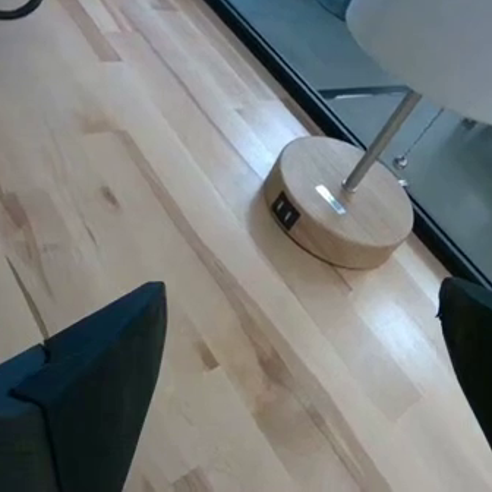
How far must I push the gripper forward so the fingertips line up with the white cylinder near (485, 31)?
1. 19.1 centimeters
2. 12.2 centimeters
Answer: 1. 19.1 centimeters
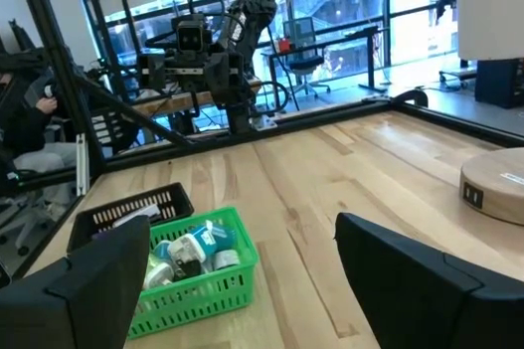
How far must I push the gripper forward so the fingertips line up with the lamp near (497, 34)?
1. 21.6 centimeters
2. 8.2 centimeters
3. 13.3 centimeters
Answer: 1. 21.6 centimeters
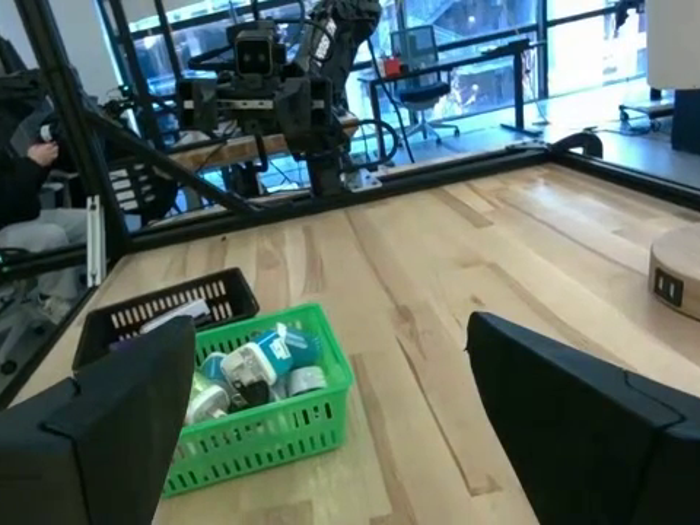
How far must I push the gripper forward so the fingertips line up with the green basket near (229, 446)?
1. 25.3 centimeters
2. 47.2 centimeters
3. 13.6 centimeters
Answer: 3. 13.6 centimeters
